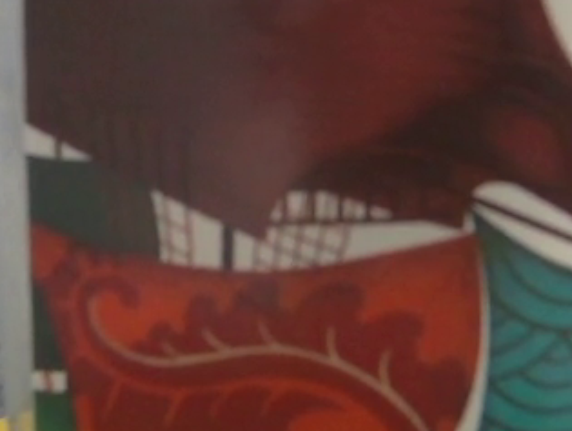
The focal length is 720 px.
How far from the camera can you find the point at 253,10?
4.8cm

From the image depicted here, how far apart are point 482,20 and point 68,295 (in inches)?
1.40

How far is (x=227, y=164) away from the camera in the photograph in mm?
51

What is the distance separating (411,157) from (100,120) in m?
0.022

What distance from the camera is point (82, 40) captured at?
49 mm

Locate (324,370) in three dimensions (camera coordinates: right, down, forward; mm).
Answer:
(3, 11, 53)

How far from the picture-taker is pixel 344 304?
5.2cm

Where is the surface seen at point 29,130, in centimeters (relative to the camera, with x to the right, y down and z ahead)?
(-1.8, -0.6, 5.1)

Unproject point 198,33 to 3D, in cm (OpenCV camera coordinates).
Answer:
(-0.6, -1.2, 4.9)

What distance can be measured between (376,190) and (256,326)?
0.044ft

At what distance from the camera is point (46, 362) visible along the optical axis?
0.055 metres

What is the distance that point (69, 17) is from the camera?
49 mm

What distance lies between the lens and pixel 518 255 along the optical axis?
50 millimetres

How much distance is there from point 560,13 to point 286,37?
0.062 feet

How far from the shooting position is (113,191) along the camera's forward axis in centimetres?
5.2

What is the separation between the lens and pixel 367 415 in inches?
2.11
